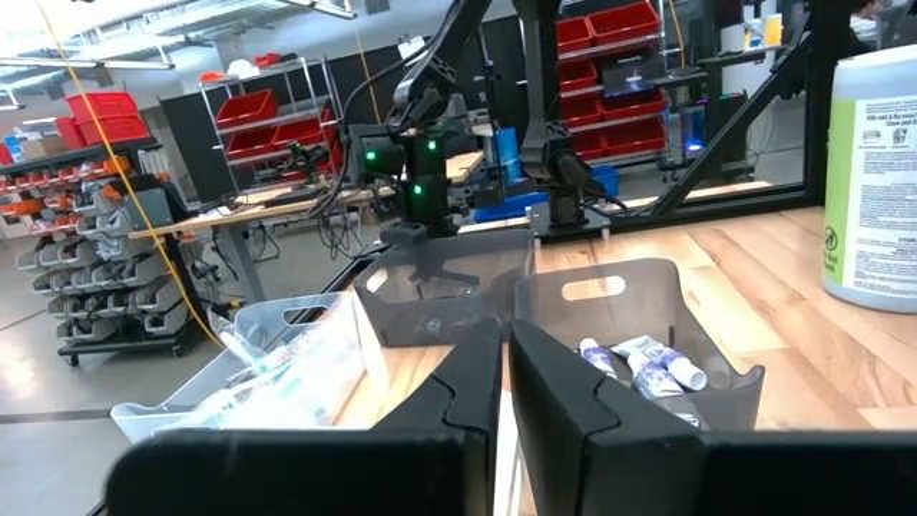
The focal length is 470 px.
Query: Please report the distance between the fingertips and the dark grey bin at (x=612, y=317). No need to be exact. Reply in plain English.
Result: The Euclidean distance from the gripper fingertips to the dark grey bin at (x=612, y=317) is 35 centimeters.
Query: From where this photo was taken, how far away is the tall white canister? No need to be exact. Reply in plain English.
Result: By my estimate, the tall white canister is 38 centimeters from the camera.
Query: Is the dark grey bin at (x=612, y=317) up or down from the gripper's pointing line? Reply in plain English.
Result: In the gripper's own frame, the vertical direction toward the dark grey bin at (x=612, y=317) is down.
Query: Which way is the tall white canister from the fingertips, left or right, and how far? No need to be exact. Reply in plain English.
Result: Lining my fingers up with the tall white canister takes a sideways move of 33 centimeters to the right.
